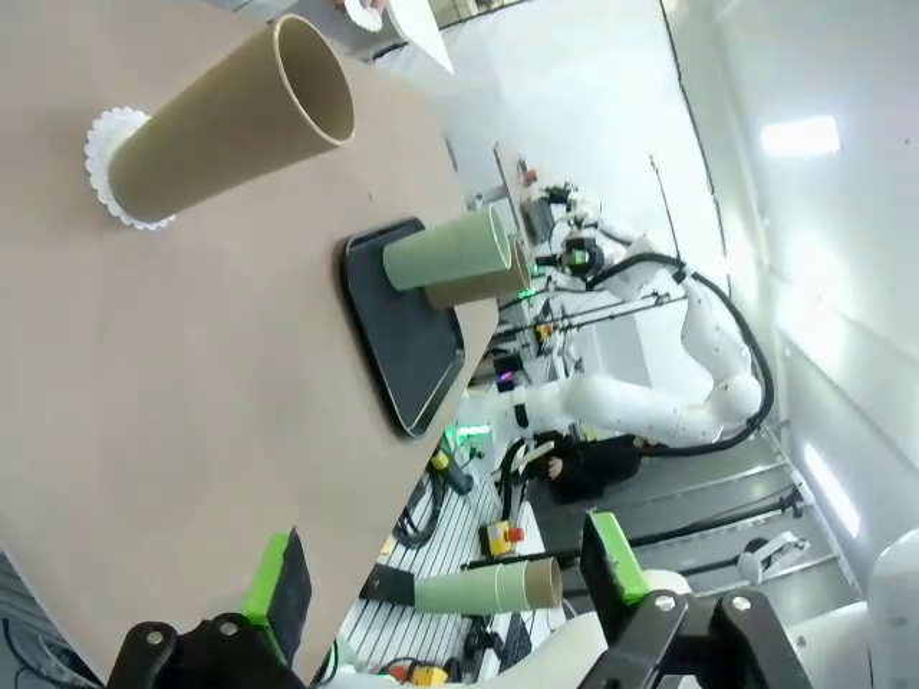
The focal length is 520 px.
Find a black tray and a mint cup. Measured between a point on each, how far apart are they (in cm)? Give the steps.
Black tray: pixel (412, 340), depth ≈ 72.3 cm
Mint cup: pixel (467, 247), depth ≈ 63.8 cm
Difference across the image ≈ 13.6 cm
Depth difference = 72.3 - 63.8 = 8.5 cm
Distance = sqrt(difference across the image^2 + depth difference^2) = sqrt(13.6^2 + 8.5^2) = 16.0 cm
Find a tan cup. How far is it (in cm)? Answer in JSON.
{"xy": [269, 108], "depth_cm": 23.5}
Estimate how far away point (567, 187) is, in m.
2.721
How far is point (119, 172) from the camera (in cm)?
27.7
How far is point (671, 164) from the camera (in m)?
3.415
